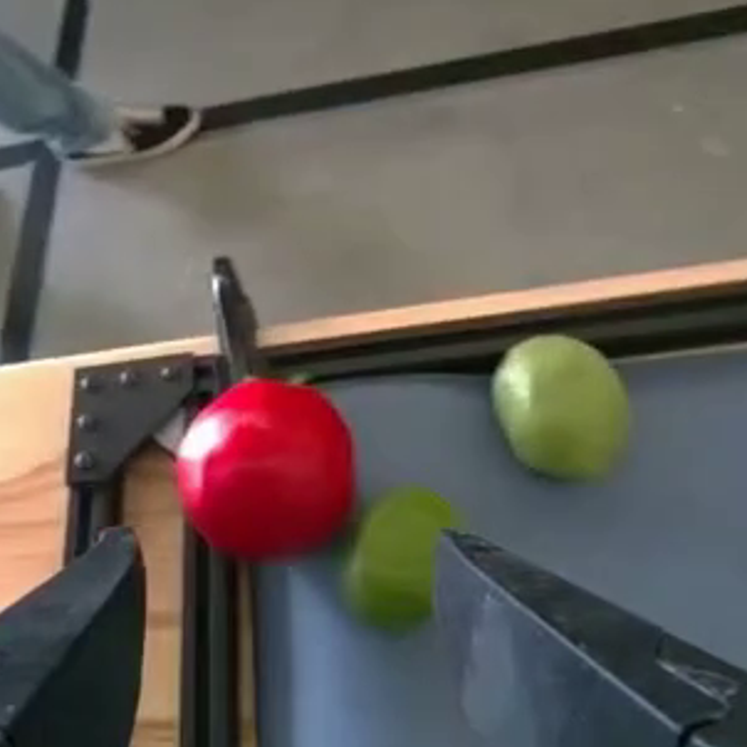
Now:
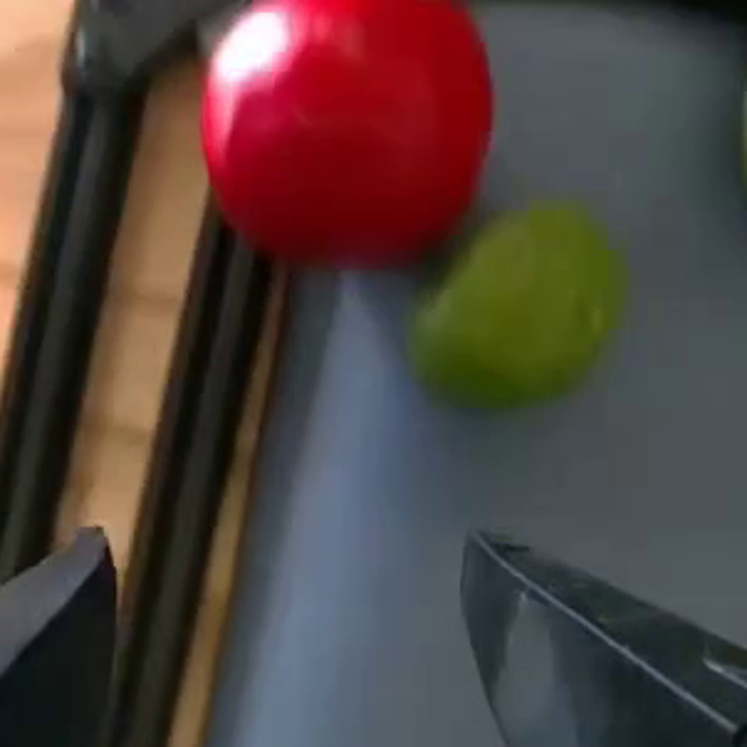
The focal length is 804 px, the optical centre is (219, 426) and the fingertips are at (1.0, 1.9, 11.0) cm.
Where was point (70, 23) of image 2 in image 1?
[68, 447]
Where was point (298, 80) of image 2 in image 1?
[237, 446]
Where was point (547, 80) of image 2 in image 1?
[380, 422]
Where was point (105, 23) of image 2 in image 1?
[92, 442]
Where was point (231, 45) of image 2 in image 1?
[190, 433]
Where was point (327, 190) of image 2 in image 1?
[268, 504]
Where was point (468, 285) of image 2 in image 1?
[370, 543]
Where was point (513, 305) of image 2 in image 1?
[399, 547]
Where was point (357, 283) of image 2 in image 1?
[297, 565]
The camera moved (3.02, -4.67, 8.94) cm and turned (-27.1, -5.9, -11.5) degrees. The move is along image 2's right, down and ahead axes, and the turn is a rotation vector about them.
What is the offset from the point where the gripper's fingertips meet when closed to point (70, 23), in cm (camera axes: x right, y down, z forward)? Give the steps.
In image 1: (68, 447)
Lens distortion: small
With the camera's turn undone = (68, 447) rotated by (27.1, 5.9, 11.5) degrees = (181, 19)
Parallax in x = 181 − 70 = 111 px
Pixels from centre = 181 − 219 = -38 px
Depth = (focal length × move right − pixels from centre × move ahead) ÷ parallax = (804 × 3.02 − (-38) × 8.94) ÷ 111 = (2428.08 − (-339.72)) ÷ 111 = 2767.8 ÷ 111 = 24.9 cm
Right of the camera ≈ -4.7 cm
Down from the camera ≈ -12.6 cm
From the fingertips = (right, down, depth) − fingertips = (-4.7, -12.6, 24.9) − (1.0, 1.9, 11.0) = (-5.7, -14.5, 13.9) cm
Between the fingers? no
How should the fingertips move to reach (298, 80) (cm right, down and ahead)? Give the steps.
In image 1: (237, 446)
Lens distortion: small
With the camera's turn undone = (237, 446) rotated by (27.1, 5.9, 11.5) degrees = (365, 53)
Parallax in x = 365 − 298 = 67 px
Pixels from centre = 365 − 219 = 146 px
Depth = (focal length × move right − pixels from centre × move ahead) ÷ parallax = (804 × 3.02 − 146 × 8.94) ÷ 67 = (2428.08 − 1305.24) ÷ 67 = 1122.84 ÷ 67 = 16.8 cm
Right of the camera = (x − centre x) × depth ÷ focal length = (298 − 219) × 16.8 ÷ 804 = 1.7 cm
Down from the camera = (y − centre y) × depth ÷ focal length = (80 − 426) × 16.8 ÷ 804 = -7.2 cm
From the fingertips = (right, down, depth) − fingertips = (1.7, -7.2, 16.8) − (1.0, 1.9, 11.0) = (0.7, -9.1, 5.8) cm
Between the fingers? no
